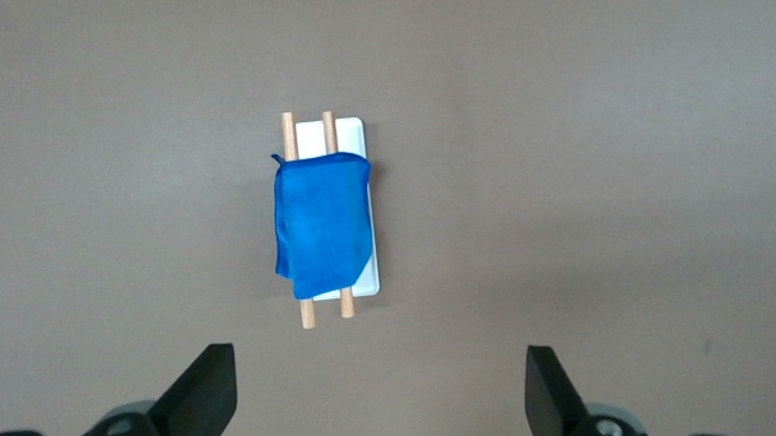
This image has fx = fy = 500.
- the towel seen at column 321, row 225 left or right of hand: left
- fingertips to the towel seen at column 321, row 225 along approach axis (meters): 0.385
